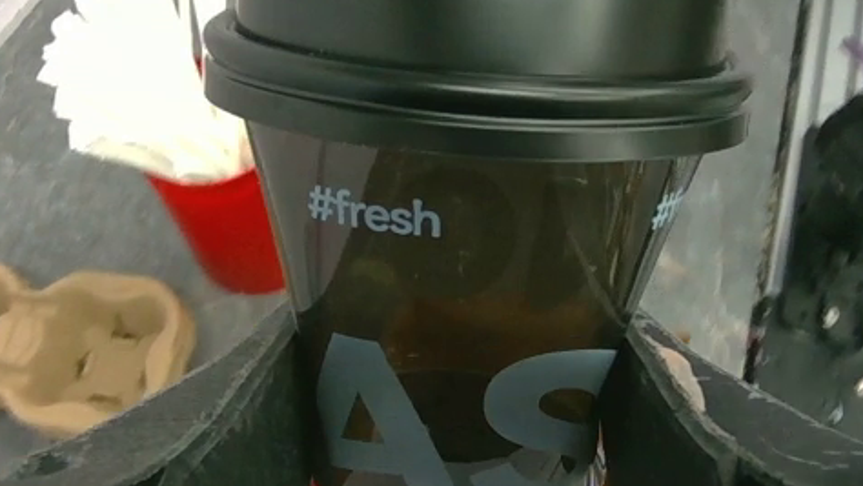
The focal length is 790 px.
> Check the distance from my fingertips to the black lid at pixel 443,53. Measure in centimeters. Say it as you would aloud.
seven centimetres
> What depth would a depth sensor at the camera report for the bagged cup at pixel 487,102 in centimeters? Say it as you would aloud.
nine centimetres
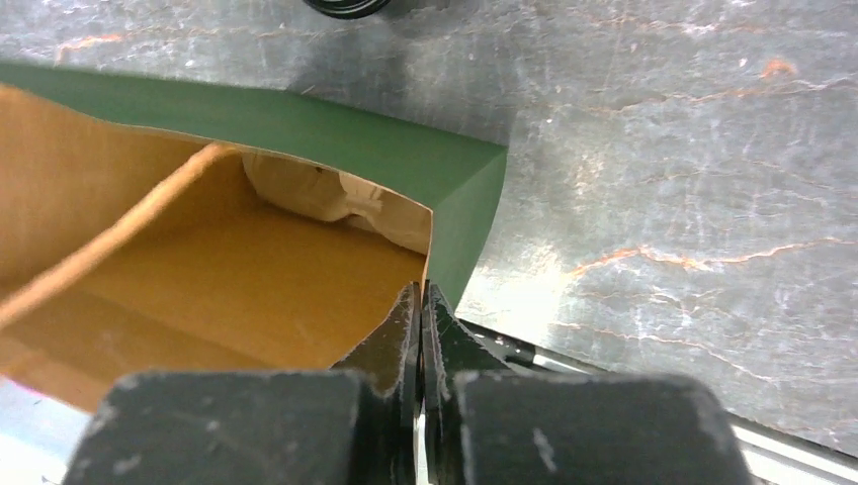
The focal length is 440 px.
> Check the distance from my fingertips to the bag at pixel 338,207. Measure in centimeters. Say it as you would aloud.
twenty-five centimetres
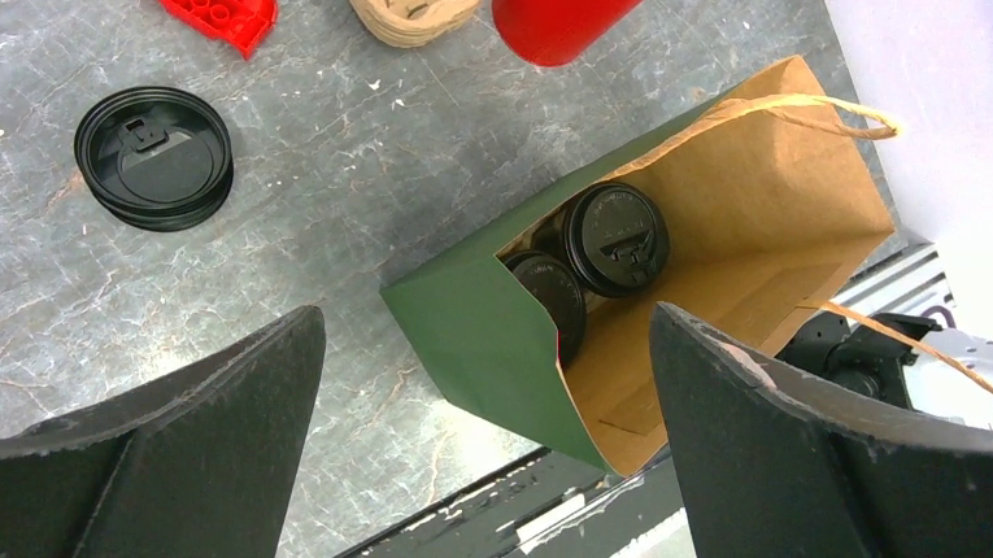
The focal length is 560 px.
> Check the distance from my fingertips to the black lid at pixel 152,139. Measure in centimeters. Say it as you would aloud.
thirty-four centimetres
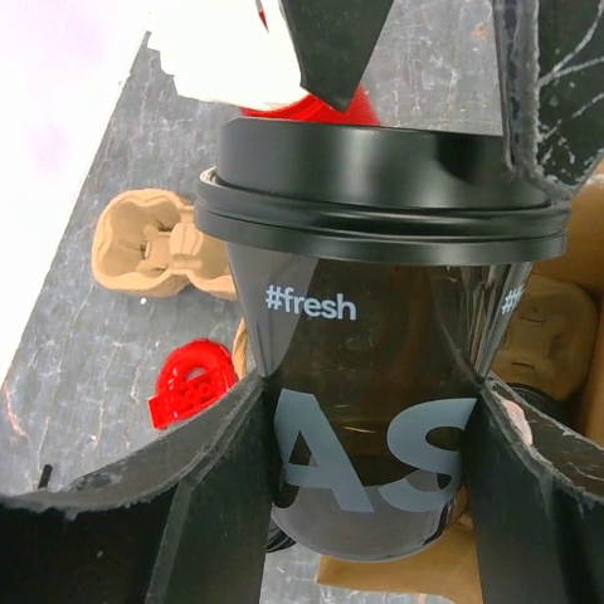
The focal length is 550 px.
> Check the distance from my fingertips to the bagged cup at pixel 383,229. Measure in centimeters. Say it as you would aloud.
seven centimetres
